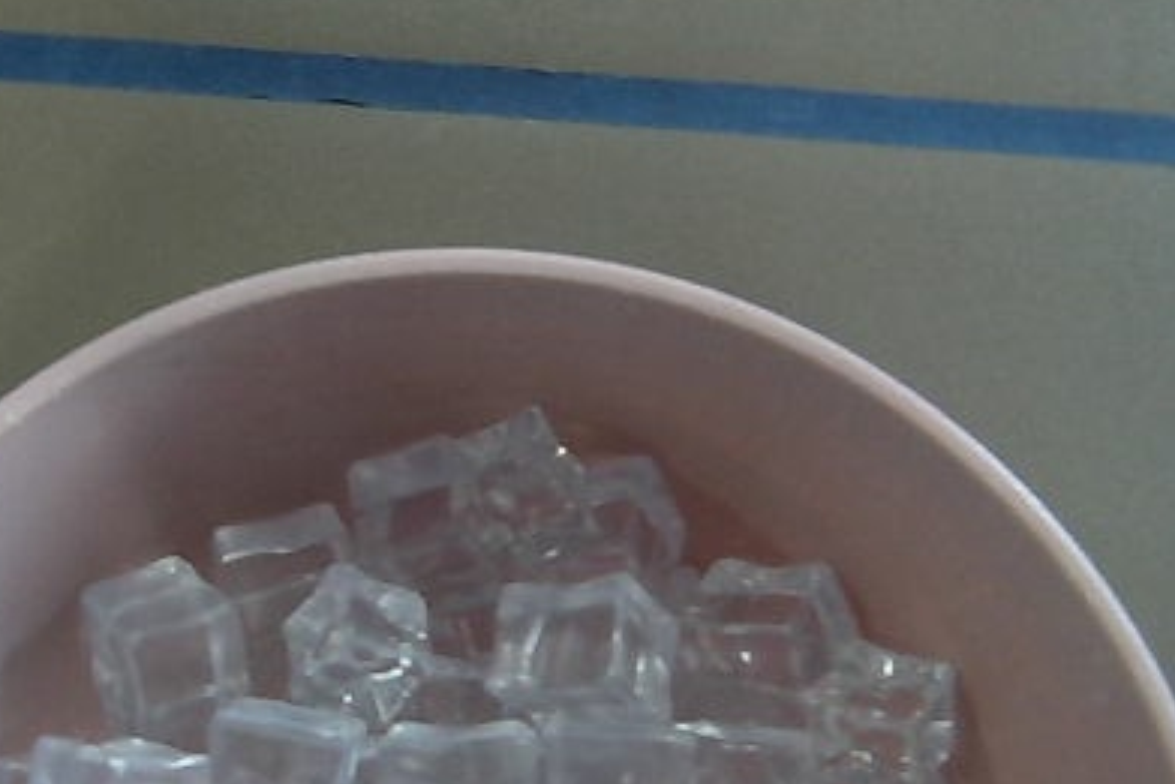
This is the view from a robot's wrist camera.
Prompt: Hey, how wide's the ice at (166, 632)? Report lengths in cm.
Response: 2.5

